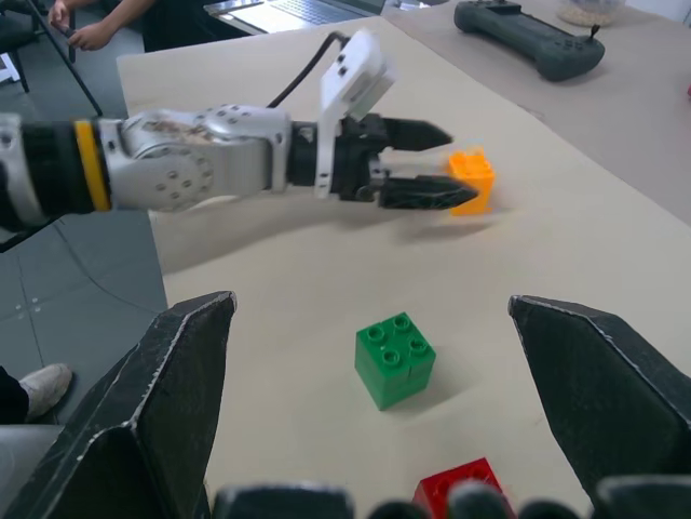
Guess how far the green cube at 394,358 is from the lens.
about 21.6 cm
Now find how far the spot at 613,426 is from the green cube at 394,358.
about 15.1 cm
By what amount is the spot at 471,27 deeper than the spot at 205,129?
about 31.0 cm
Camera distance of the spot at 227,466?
about 21.3 cm
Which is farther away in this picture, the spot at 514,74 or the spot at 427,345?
the spot at 514,74
